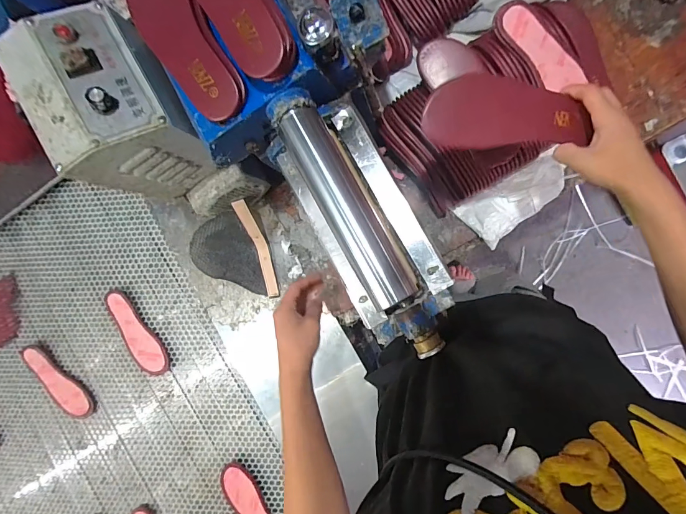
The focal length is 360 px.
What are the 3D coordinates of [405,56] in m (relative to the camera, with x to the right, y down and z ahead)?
(0.125, -0.391, 0.703)

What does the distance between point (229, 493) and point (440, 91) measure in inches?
36.47

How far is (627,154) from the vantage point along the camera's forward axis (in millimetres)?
383

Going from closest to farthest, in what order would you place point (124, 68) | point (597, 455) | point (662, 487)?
1. point (662, 487)
2. point (597, 455)
3. point (124, 68)

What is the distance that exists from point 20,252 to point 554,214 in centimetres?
169.1

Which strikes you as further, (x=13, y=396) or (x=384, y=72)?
(x=13, y=396)

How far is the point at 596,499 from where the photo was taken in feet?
0.586

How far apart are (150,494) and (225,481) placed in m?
0.205

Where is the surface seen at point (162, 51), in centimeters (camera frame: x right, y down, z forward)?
(-20.1, -23.0, 41.9)

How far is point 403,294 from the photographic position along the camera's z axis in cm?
40.1

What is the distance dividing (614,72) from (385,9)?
0.435 metres

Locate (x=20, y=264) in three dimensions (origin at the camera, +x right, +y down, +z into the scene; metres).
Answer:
(-0.775, 0.019, 0.914)

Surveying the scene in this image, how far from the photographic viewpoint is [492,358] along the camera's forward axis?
364mm

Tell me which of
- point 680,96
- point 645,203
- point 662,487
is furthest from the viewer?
point 680,96

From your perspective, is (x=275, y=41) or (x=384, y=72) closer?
(x=275, y=41)

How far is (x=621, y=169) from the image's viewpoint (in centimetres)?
38.6

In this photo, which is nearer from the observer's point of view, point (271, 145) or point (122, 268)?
point (271, 145)

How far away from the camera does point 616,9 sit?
0.644 metres

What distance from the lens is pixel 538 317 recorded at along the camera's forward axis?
1.592 ft

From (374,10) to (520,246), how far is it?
116.1 centimetres

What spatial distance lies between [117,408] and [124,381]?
7.2 centimetres

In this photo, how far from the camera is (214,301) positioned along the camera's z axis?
0.812 metres

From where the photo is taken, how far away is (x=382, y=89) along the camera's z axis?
71.8cm
